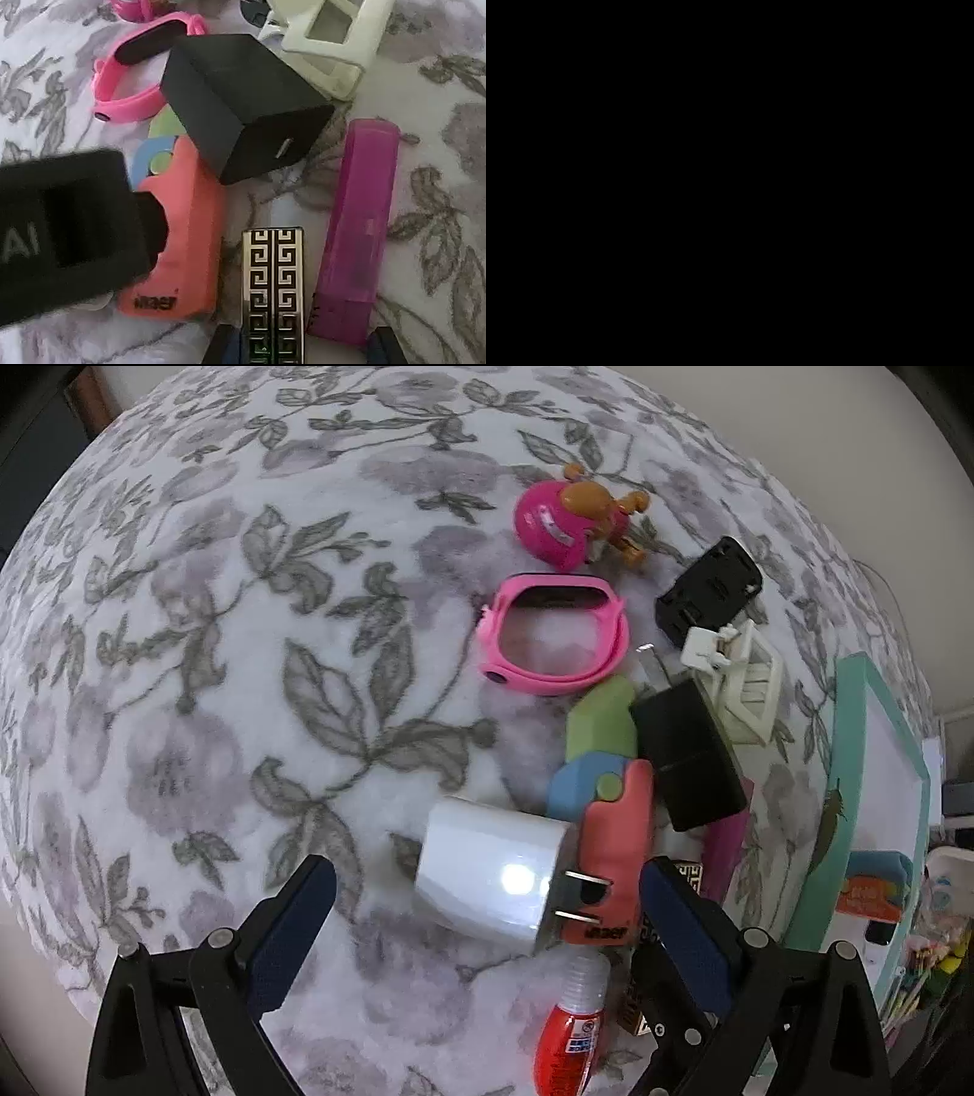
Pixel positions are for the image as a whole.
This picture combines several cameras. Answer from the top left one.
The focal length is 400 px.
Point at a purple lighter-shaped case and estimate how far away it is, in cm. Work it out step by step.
Position in the image: (358, 222)
Edge pixels: (328, 226), (386, 236)
Size in pixels = sqrt((386 - 328)^2 + (236 - 226)^2) = 59 px
Real size: about 2.0 cm
Depth = focal length * real size / size in pixels = 400 * 2.0 / 59 = 13.6 cm
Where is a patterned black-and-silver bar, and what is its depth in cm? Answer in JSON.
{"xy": [273, 346], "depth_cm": 11.7}
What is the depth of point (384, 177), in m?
0.14
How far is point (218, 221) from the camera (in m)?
0.14
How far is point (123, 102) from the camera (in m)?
0.16
